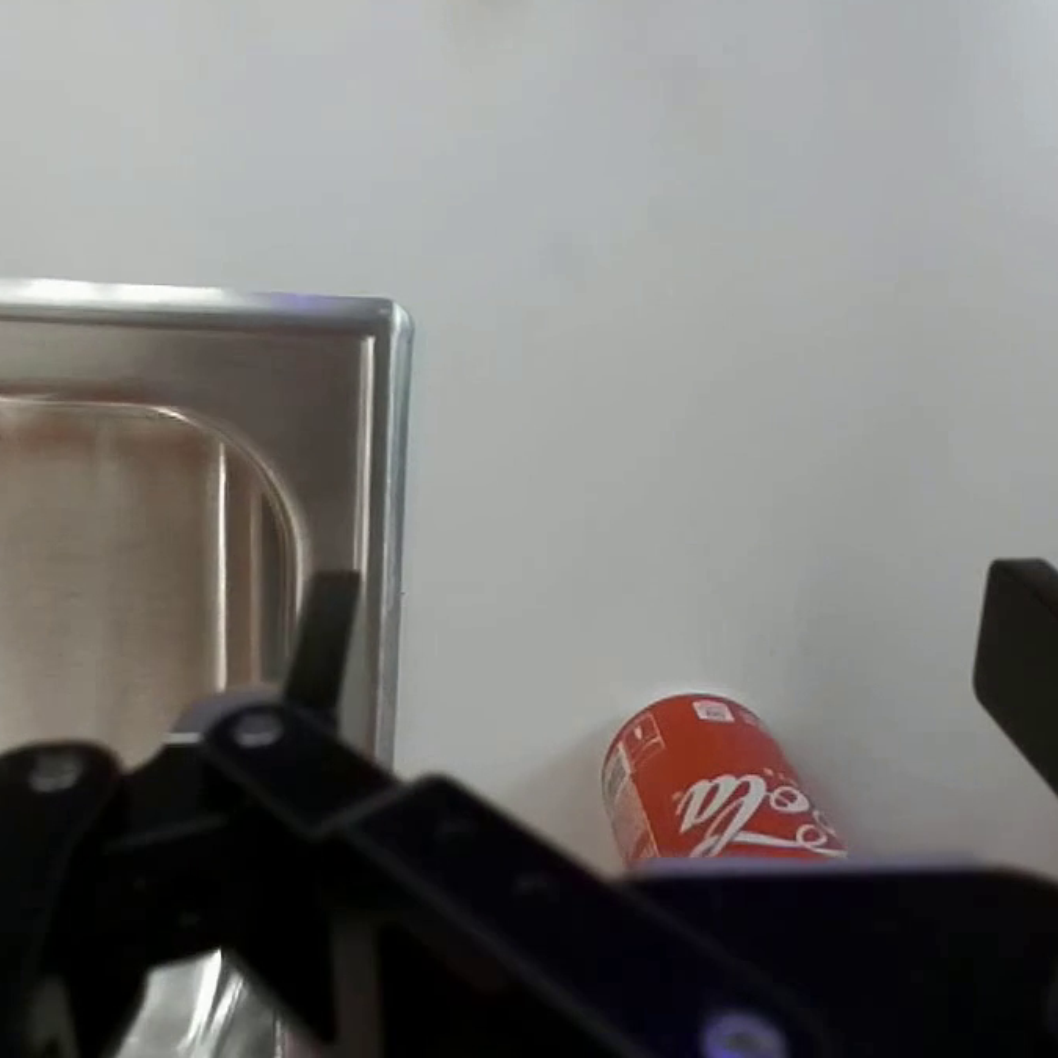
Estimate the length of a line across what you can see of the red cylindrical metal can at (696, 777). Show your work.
Physical size ~ 5.8 cm
Endpoints: (602, 780), (795, 774)
Size in the image = sqrt((795 - 602)**2 + (780 - 774)**2) = 193 px
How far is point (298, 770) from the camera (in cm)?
10.9
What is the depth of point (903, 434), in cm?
34.3
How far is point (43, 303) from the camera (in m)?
0.33
